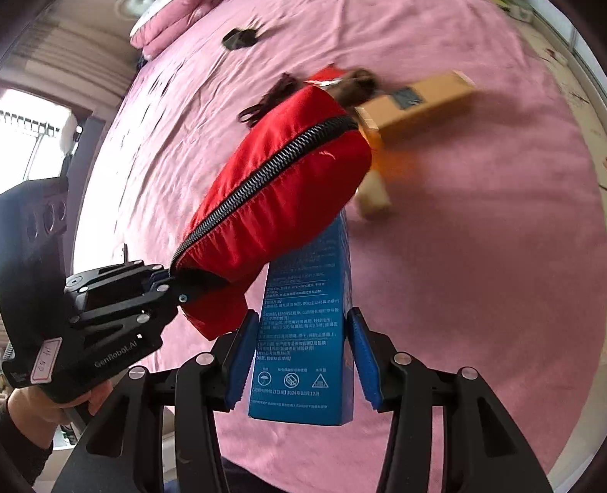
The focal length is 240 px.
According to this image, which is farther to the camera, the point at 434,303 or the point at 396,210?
the point at 396,210

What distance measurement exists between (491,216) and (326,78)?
0.239 metres

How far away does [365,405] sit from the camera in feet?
0.588

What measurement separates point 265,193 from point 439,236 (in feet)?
0.523

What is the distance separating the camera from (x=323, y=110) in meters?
0.093

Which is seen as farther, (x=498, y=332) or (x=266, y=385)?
(x=498, y=332)

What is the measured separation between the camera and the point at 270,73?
31.9 centimetres

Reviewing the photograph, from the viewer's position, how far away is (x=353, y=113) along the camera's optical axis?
0.676 ft

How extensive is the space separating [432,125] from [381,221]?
0.384 ft

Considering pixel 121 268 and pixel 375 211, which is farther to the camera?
pixel 375 211

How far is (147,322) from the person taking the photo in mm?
94

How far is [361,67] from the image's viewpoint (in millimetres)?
242

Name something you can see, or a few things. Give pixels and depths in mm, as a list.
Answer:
- pink bedspread (476, 285): 159 mm
- blue carton (303, 327): 115 mm
- red zip pouch (280, 197): 95 mm

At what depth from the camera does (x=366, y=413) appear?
0.177 metres

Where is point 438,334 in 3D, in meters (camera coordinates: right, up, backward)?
(0.115, -0.073, -0.166)

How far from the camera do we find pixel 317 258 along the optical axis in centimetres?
13.8

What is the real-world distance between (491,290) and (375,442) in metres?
0.178

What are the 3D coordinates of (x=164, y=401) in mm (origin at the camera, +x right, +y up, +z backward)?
(-49, -54, -59)
